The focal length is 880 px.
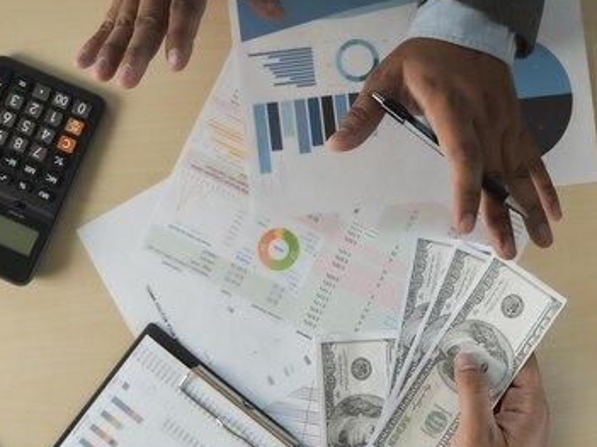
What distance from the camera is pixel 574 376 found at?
32.2 inches

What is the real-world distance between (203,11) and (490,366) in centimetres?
42

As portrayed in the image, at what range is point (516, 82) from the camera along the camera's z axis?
838 millimetres

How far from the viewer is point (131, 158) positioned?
0.88 meters

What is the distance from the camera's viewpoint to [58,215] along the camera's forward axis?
34.4 inches

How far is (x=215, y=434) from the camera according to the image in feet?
2.76

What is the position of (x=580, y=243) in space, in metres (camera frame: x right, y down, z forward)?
(0.27, 0.02, 0.82)

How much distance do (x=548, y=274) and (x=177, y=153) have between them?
14.9 inches

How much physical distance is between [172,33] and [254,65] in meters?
0.10

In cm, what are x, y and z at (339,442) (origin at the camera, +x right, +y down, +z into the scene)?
(4, 21, 83)

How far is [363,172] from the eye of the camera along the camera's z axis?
2.78 ft

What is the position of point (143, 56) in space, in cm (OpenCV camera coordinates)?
(-13, -15, 79)

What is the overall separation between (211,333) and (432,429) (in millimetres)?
230

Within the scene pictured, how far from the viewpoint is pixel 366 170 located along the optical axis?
85 centimetres

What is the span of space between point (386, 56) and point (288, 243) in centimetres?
20

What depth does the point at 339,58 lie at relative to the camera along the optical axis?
86cm

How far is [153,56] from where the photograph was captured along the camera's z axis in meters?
0.86

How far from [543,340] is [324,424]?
225 mm
